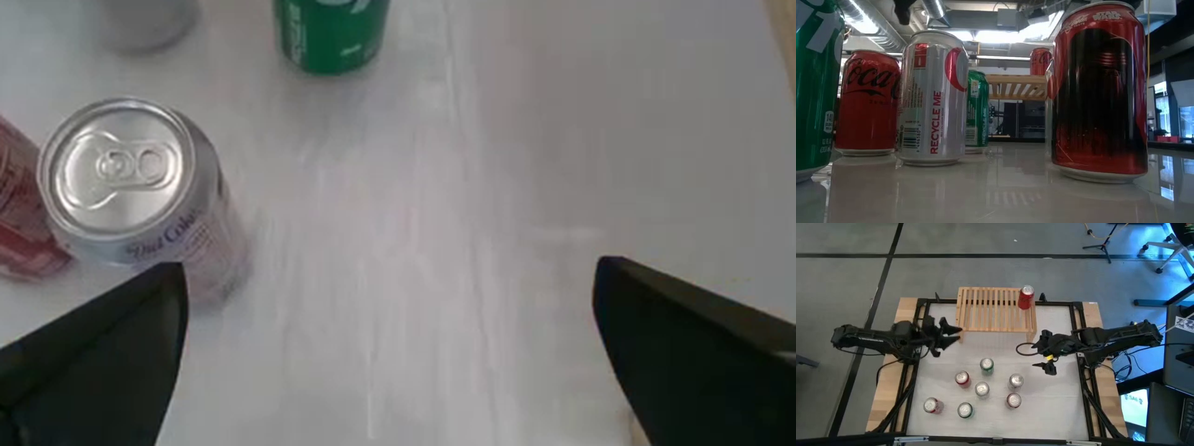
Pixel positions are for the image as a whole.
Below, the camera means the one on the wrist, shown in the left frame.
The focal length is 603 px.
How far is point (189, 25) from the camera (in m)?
0.367
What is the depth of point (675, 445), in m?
0.085
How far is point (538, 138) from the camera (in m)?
0.349
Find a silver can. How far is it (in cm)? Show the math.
Position in the image: (138, 196)
Edge pixels: (124, 264), (182, 115)
Size in pixels = sqrt((182 - 124)^2 + (264 - 115)^2) = 160 px
Physical size: about 5.6 cm
Distance = focal length * physical size / size in pixels = 603 * 5.6 / 160 = 21.1 cm
